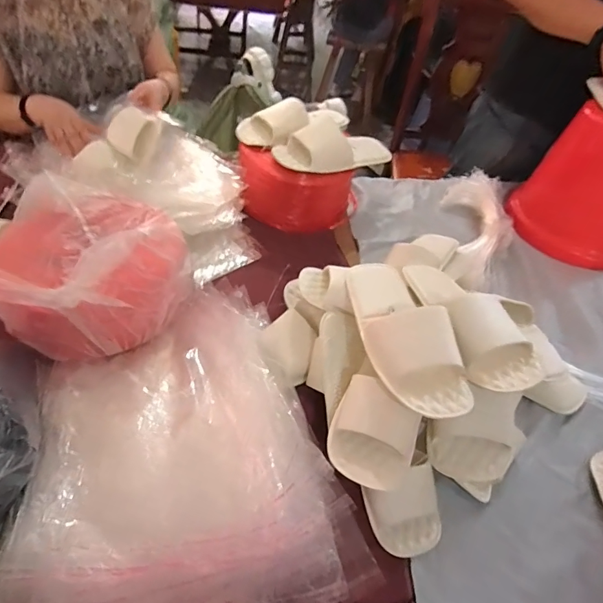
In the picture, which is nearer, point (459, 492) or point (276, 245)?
point (459, 492)

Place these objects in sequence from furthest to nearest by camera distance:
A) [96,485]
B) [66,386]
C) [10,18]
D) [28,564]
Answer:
[10,18]
[66,386]
[96,485]
[28,564]

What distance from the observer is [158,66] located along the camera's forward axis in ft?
3.487

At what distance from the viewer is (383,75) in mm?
2474

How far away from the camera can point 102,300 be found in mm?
504

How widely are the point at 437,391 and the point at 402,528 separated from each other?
0.196 meters

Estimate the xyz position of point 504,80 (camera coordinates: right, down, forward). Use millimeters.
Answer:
(440, -479, 1031)

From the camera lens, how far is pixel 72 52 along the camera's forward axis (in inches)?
36.14

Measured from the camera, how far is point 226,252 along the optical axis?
815 millimetres

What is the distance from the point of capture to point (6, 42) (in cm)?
87.8

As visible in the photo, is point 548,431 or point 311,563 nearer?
point 311,563

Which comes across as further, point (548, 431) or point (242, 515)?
point (548, 431)

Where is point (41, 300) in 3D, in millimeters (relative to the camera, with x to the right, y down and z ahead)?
(-332, -1, 488)

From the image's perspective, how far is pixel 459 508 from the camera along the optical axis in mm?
550

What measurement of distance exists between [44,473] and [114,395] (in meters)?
0.131

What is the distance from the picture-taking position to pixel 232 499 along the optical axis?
45.0cm

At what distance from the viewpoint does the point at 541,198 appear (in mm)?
970

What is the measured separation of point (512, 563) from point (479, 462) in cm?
13.0

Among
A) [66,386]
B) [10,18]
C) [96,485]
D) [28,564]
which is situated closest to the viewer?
[28,564]

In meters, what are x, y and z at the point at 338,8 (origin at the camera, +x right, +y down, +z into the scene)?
(0.152, -1.339, 2.118)

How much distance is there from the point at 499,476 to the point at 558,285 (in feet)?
1.564

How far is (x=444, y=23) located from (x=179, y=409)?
1.458 meters

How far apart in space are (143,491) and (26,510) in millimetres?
134
